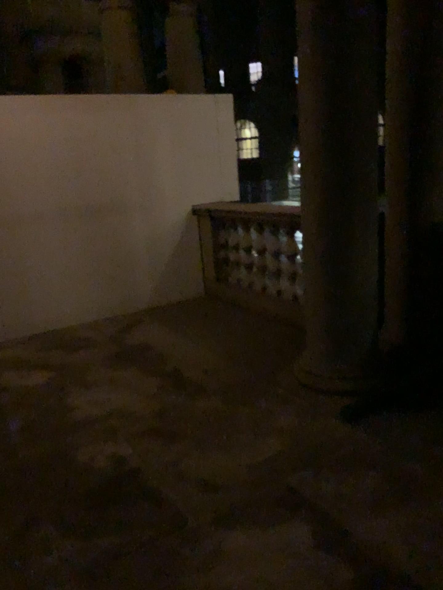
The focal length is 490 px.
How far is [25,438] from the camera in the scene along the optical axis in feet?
8.96

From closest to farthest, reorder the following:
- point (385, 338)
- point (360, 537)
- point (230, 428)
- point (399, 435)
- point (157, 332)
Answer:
point (360, 537), point (399, 435), point (230, 428), point (385, 338), point (157, 332)

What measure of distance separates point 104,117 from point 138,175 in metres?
0.62

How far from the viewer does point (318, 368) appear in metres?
2.84

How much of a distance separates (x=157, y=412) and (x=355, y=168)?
1.76 meters

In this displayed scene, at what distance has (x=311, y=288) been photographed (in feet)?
8.98

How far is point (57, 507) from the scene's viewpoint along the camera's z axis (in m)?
2.13

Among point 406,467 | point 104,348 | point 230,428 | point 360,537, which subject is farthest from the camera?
point 104,348

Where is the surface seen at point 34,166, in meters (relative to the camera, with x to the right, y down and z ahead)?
(-1.65, -1.09, 4.41)

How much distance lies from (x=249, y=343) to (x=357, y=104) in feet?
6.67

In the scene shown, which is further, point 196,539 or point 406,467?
point 406,467

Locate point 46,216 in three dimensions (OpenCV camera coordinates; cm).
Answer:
(-159, -66, 452)

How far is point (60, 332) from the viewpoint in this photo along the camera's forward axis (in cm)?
457

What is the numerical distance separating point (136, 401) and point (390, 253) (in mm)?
1797

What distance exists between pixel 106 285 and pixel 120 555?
3351 millimetres

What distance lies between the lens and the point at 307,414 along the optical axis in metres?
2.73

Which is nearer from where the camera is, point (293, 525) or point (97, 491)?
point (293, 525)

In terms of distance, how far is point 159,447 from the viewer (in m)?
2.54

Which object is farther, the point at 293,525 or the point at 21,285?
the point at 21,285

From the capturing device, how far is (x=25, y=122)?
4.34 meters

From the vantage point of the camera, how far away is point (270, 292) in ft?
15.1

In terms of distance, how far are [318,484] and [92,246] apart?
3.38m

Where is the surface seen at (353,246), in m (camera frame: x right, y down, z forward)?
(0.71, -0.22, 2.64)
